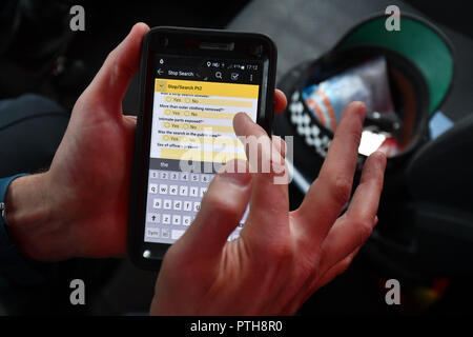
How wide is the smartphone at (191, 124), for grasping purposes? My estimate is 8.2 centimeters.
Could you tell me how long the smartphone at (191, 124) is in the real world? 15.6 centimeters, roughly.
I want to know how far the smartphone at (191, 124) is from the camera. I'd say 29.4 centimeters.
